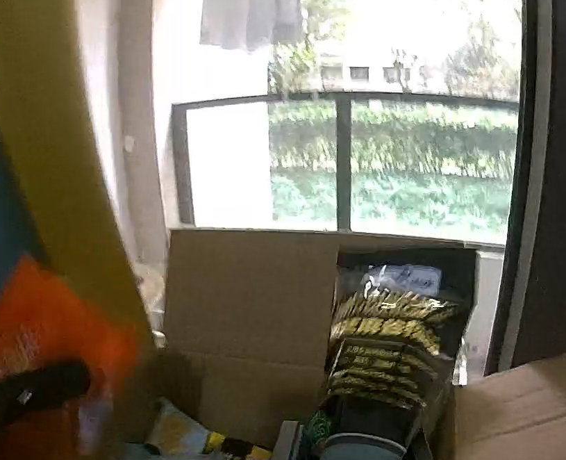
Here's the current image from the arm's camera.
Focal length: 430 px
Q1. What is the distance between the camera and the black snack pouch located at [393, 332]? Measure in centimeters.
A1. 11.1 centimeters.

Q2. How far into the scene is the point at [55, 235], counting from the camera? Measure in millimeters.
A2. 342 millimeters.

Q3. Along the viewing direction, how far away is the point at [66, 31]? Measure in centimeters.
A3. 26.1 centimeters.

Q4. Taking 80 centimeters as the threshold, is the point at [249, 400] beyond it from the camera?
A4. No.

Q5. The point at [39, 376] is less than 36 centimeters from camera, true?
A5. Yes.

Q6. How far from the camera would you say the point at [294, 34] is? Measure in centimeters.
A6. 97.7 centimeters.

